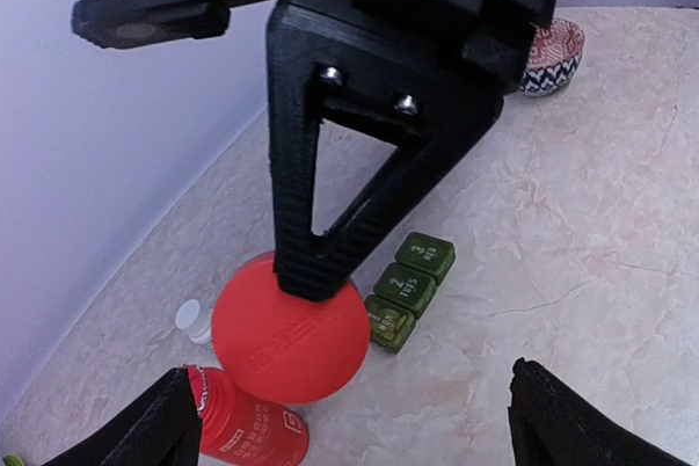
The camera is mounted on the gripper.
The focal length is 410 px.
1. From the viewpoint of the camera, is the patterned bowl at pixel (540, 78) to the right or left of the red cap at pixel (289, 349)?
right
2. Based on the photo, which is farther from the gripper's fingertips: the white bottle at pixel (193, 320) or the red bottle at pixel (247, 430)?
white bottle
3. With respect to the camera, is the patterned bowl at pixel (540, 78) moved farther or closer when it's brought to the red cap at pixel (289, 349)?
closer
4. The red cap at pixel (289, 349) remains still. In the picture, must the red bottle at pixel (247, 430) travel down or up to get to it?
up
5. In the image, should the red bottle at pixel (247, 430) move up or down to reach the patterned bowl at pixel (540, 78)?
up
